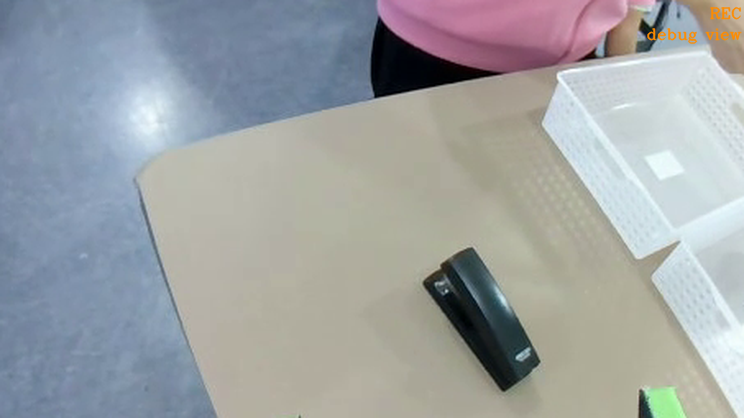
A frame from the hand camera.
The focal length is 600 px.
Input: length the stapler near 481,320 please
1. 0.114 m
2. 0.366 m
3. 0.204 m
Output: 1
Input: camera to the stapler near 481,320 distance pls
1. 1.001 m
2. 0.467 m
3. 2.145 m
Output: 2
